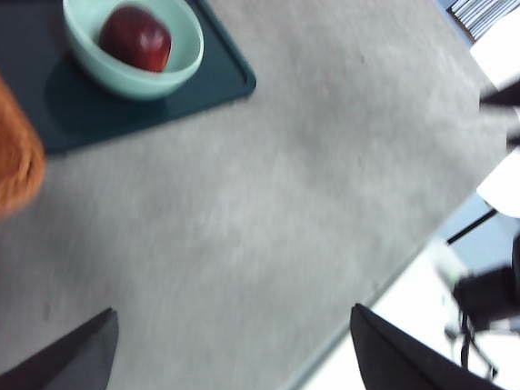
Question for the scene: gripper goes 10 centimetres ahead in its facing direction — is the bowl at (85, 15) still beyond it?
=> yes
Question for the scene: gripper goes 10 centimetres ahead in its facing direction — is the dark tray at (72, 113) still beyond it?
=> yes
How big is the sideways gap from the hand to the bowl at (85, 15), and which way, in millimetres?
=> Should be 134 millimetres left.
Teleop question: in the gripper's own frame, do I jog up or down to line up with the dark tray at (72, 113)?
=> It's up.
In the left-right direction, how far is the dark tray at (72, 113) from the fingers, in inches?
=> Looks like 5.5 inches left.
